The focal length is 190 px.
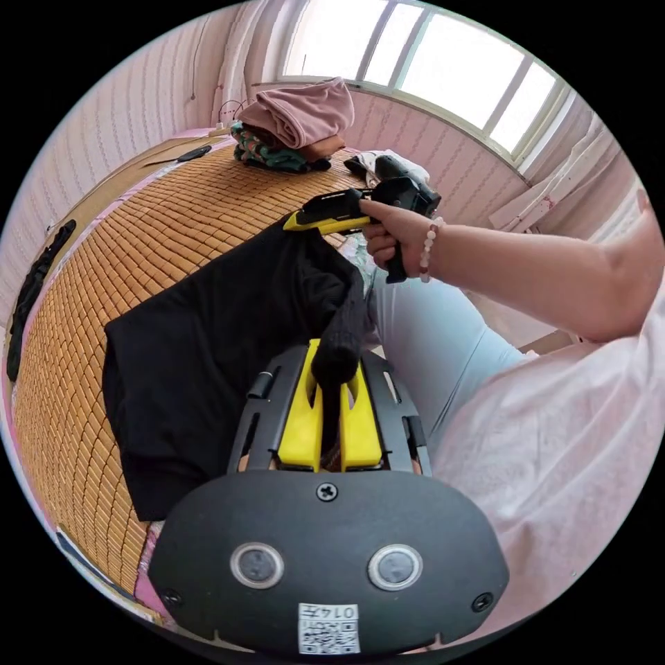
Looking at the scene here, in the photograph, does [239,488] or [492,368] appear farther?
[492,368]

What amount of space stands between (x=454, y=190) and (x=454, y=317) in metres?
1.436

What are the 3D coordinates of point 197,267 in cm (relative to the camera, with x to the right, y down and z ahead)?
(-26.5, -13.6, 30.6)

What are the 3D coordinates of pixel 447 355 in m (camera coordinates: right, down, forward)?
(0.153, 0.024, 0.240)

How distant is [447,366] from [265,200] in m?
0.546

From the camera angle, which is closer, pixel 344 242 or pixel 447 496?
pixel 447 496

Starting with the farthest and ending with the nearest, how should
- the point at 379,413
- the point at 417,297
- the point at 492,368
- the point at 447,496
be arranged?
the point at 417,297
the point at 492,368
the point at 379,413
the point at 447,496

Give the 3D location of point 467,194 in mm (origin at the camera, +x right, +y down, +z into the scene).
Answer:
(945, -1022, 954)

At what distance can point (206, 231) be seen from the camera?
0.341m

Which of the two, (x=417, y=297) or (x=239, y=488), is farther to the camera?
(x=417, y=297)

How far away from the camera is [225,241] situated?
339mm

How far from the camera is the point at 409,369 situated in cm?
28.1

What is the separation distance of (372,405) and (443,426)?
0.205m

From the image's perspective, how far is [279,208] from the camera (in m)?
0.407

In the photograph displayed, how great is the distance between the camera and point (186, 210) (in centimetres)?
36.0

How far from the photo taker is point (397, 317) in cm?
32.3

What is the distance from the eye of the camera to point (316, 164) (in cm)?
49.8

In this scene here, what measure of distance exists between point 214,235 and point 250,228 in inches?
3.23

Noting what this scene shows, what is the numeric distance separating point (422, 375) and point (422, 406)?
45mm

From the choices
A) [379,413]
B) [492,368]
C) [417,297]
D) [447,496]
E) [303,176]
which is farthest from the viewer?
[303,176]

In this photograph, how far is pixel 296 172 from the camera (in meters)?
0.496

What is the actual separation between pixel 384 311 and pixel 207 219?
18.35 inches

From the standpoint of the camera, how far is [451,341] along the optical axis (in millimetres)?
243
